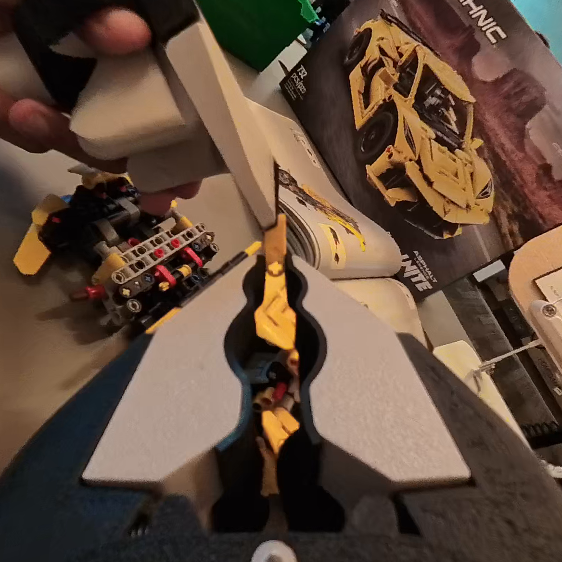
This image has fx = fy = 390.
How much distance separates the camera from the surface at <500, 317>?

146.4 inches

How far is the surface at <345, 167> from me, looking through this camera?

21.6 inches

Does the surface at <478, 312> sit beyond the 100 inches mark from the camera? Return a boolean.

true

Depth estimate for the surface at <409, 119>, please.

19.6 inches

